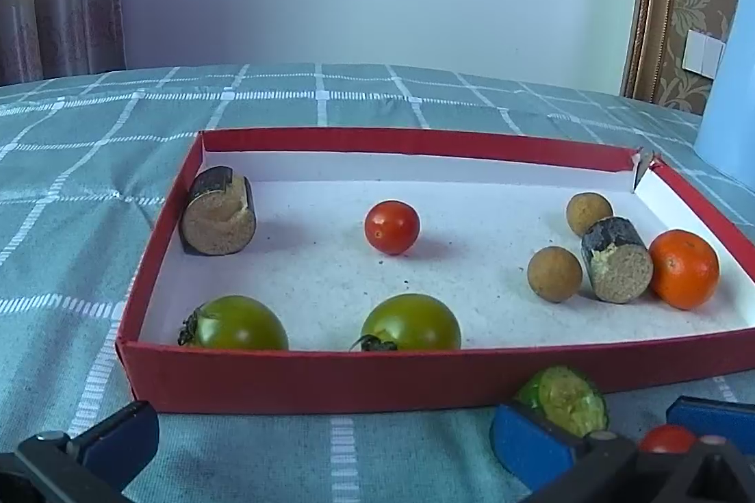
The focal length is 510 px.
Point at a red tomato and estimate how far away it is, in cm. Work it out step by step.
Location: (393, 226)
Endpoints: (367, 215), (416, 239)
Size in pixels = √((416 - 367)² + (239 - 215)²) = 55 px
Real size ≈ 2.6 cm
Depth = focal length × real size / size in pixels = 510 × 2.6 / 55 = 24.1 cm
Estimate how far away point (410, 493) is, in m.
0.15
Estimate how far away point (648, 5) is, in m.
0.76
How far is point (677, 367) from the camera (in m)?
0.17
